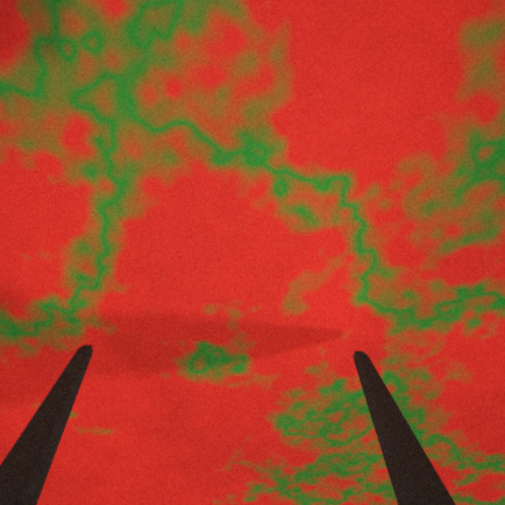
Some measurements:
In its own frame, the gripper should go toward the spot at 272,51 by 13 mm to the right and 98 mm up.
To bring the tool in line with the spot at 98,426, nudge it left.
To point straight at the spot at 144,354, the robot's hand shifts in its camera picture down.
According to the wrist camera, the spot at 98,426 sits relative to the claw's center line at 62 mm down.
